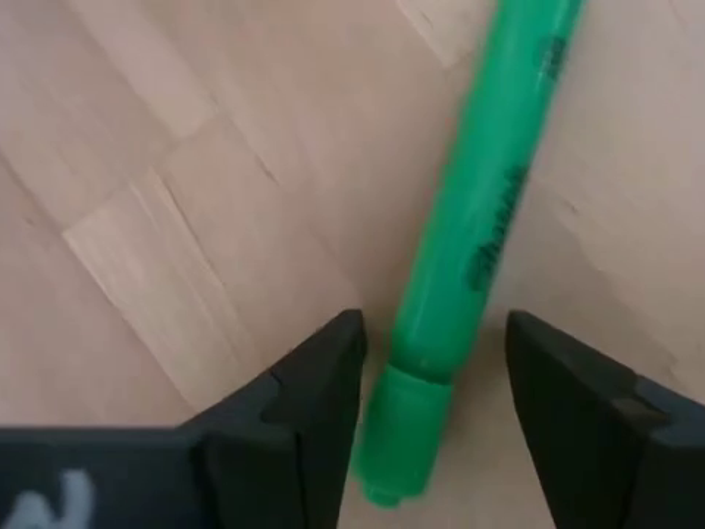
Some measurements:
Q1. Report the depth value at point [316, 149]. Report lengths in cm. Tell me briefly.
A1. The range from the camera to point [316, 149] is 10.9 cm.

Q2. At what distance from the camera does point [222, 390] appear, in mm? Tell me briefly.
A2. Point [222, 390] appears at a camera distance of 110 mm.

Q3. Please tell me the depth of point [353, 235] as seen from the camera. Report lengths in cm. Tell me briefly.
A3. The distance from the camera to point [353, 235] is 10.9 cm.

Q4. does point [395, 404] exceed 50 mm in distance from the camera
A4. yes

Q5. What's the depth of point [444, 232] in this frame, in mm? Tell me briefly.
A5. The estimated depth of point [444, 232] from the camera is 89 mm.

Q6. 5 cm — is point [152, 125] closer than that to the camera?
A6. no

